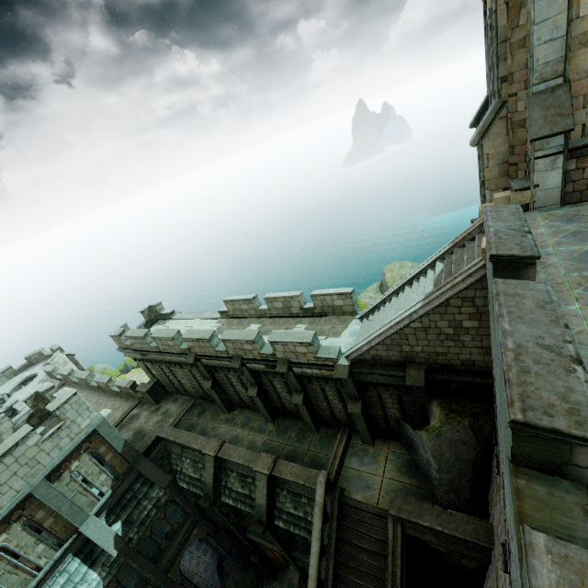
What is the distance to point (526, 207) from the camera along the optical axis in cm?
923

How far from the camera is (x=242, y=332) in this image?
1434cm

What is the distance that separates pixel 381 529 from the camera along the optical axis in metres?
11.4

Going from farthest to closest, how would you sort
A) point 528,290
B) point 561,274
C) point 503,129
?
1. point 503,129
2. point 561,274
3. point 528,290

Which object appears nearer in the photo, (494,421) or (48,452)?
(494,421)

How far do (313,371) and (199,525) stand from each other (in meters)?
14.7

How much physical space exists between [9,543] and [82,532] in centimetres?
276

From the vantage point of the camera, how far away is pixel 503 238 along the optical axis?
17.1 ft

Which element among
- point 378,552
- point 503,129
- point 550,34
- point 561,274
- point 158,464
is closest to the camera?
point 561,274

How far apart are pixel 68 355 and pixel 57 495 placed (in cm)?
2735

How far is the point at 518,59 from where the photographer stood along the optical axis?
27.2 feet

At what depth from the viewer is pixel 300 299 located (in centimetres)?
1580

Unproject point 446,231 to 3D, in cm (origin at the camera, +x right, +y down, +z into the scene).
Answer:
(3927, -1626, 7594)

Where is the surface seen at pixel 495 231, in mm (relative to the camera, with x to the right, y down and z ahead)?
(3751, -1154, 5469)

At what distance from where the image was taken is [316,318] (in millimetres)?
15680

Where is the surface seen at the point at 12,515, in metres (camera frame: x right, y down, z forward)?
(-12.08, 9.52, 12.61)

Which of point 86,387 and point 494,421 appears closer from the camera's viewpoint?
point 494,421

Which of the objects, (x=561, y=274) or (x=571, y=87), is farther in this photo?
(x=571, y=87)

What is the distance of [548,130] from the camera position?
7871 millimetres

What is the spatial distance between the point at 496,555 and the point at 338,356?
7.35 m

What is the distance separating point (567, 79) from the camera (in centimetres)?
768

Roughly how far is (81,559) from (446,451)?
17.7 metres

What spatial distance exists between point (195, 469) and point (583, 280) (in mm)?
18855
